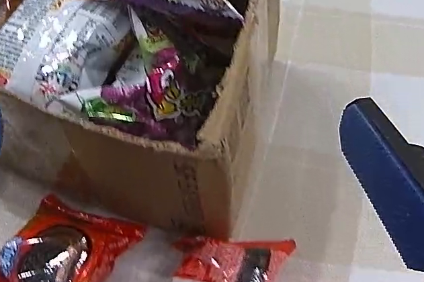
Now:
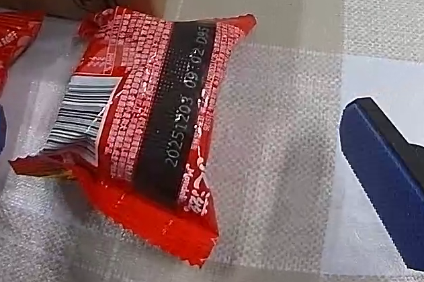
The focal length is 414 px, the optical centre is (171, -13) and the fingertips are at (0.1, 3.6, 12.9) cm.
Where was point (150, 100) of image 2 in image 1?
out of view
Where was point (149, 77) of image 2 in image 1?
out of view
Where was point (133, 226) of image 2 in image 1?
out of view
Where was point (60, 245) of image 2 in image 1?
out of view
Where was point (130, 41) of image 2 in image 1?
[216, 262]
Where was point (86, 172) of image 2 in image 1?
out of view
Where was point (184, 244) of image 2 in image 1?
out of view
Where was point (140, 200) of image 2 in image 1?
out of view
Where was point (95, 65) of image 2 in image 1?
[190, 273]
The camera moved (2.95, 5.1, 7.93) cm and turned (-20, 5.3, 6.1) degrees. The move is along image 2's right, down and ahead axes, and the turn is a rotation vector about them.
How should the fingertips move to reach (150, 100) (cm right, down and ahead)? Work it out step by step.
Match in image 1: out of view, so can't triangulate
Estimated depth: about 12.2 cm
Right of the camera = (x - centre x) * depth / focal length = (150 - 171) * 12.2 / 414 = -0.6 cm
Down from the camera = (y - centre y) * depth / focal length = (100 - (-13)) * 12.2 / 414 = 3.3 cm
From the fingertips = (right, down, depth) - fingertips = (-0.6, 3.3, 12.2) - (0.1, 3.6, 12.9) = (-0.7, -0.3, -0.7) cm
Would the fingertips close on that exact spot? yes
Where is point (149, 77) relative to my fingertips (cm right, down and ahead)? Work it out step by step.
Match in image 1: out of view, so can't triangulate
Estimated depth: about 12.7 cm
Right of the camera = (x - centre x) * depth / focal length = (149 - 171) * 12.7 / 414 = -0.7 cm
Down from the camera = (y - centre y) * depth / focal length = (77 - (-13)) * 12.7 / 414 = 2.8 cm
From the fingertips = (right, down, depth) - fingertips = (-0.7, 2.8, 12.7) - (0.1, 3.6, 12.9) = (-0.8, -0.8, -0.2) cm
Would the fingertips close on that exact spot? yes
